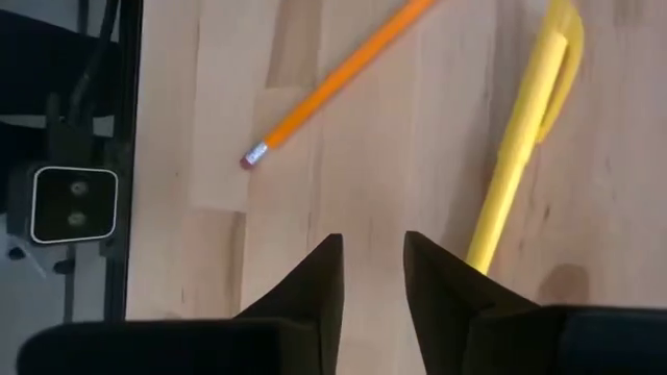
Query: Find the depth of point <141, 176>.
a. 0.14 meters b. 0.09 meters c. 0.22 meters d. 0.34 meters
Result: c
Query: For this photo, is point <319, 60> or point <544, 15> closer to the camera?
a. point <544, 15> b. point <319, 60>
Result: a
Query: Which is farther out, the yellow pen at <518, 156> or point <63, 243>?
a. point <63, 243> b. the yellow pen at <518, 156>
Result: a
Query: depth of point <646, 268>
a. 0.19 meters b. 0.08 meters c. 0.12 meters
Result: c
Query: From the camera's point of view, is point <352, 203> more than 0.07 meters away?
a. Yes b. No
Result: a
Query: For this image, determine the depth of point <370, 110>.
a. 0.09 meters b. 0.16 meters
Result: b
